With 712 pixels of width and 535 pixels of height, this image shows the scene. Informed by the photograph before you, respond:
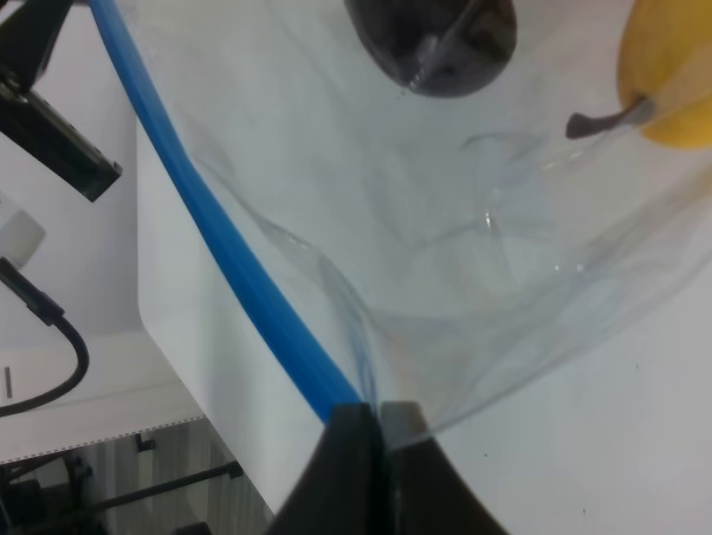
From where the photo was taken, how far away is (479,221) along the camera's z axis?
1.015ft

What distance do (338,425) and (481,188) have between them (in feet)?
0.706

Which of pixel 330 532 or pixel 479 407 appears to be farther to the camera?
pixel 479 407

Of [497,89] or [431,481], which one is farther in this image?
[497,89]

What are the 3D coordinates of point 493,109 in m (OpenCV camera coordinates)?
(0.056, -0.064, 0.296)

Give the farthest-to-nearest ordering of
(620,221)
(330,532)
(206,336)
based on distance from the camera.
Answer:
(206,336) > (620,221) > (330,532)

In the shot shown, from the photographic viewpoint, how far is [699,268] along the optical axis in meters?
0.232

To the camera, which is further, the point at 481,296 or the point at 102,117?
the point at 102,117

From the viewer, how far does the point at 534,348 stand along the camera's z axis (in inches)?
11.43

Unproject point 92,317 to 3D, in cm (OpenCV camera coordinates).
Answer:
(-32.1, 6.1, 88.2)

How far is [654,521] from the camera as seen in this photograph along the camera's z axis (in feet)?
0.841

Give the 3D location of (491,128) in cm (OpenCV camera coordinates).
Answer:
(5.6, -5.7, 29.9)

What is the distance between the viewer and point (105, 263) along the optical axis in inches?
33.06

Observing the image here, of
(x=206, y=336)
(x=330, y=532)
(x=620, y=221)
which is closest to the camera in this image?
(x=330, y=532)

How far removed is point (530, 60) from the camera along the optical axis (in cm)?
27.8

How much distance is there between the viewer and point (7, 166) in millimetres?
714

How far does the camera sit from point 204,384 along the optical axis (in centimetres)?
67.6

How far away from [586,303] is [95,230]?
65.5cm

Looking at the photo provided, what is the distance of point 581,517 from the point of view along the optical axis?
28.3 cm

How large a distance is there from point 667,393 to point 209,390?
48.7 centimetres

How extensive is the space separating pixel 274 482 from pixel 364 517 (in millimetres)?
512

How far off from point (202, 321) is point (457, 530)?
0.595 metres
